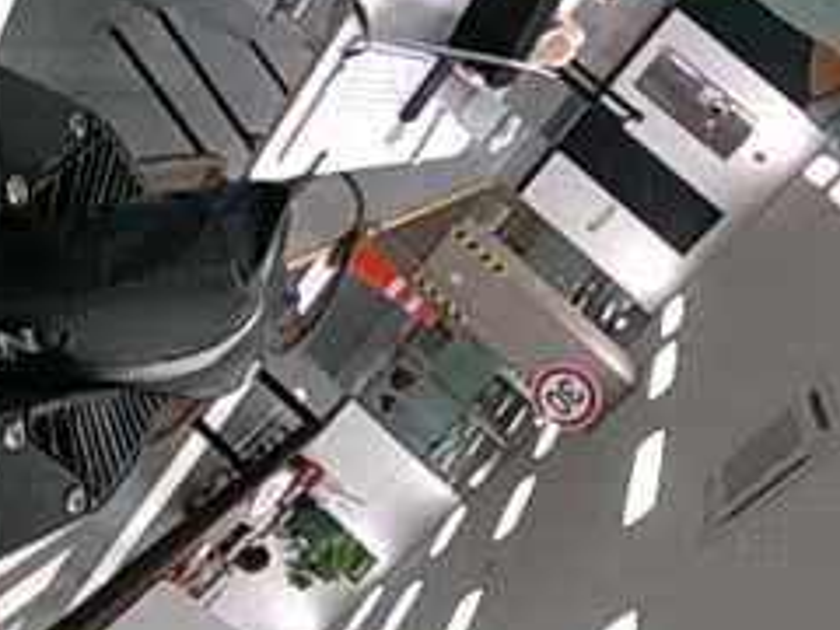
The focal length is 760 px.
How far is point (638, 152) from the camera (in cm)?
921.6
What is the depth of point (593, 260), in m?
9.547
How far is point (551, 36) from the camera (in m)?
1.853
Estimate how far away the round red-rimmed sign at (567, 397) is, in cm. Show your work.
Real size ≈ 40.7 cm
Edge pixels: (537, 397), (600, 397)
Apparent size = 600 − 537 = 63 px
Depth = focal length × real size / apparent size = 760 × 40.7 / 63 = 491.0 cm
